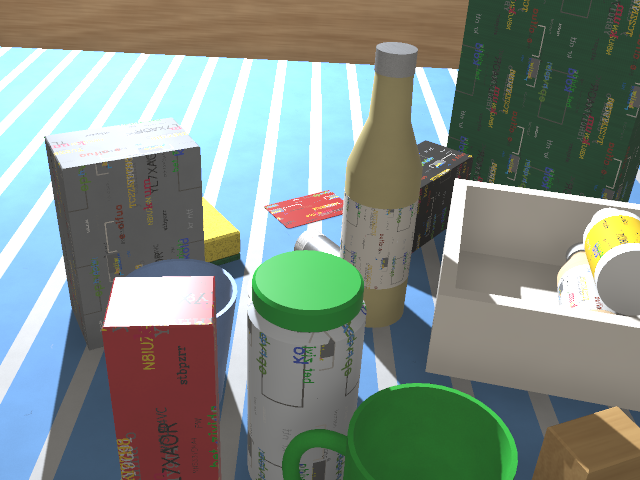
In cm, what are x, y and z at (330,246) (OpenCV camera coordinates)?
(1.0, 0.6, 66.0)

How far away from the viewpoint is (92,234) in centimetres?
52.3

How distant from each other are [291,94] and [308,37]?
0.169 metres

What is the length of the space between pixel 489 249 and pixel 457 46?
1.981 feet

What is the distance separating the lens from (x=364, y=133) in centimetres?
54.7

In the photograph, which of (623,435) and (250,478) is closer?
(623,435)

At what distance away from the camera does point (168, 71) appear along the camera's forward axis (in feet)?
3.772

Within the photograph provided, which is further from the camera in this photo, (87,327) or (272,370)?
(87,327)

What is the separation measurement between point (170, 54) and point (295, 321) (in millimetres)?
945

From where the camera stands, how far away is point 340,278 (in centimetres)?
40.4

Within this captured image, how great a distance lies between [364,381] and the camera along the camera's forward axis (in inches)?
21.93

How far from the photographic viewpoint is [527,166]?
74.9 cm

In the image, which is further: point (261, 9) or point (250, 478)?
point (261, 9)

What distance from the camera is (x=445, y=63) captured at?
4.034 ft

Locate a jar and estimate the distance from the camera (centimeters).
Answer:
[302, 359], 38.9 centimeters

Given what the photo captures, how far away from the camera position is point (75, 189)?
1.641 feet

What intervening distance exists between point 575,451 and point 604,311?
0.164 meters

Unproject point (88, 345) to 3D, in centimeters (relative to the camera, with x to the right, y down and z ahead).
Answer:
(-18.2, 8.3, 56.8)
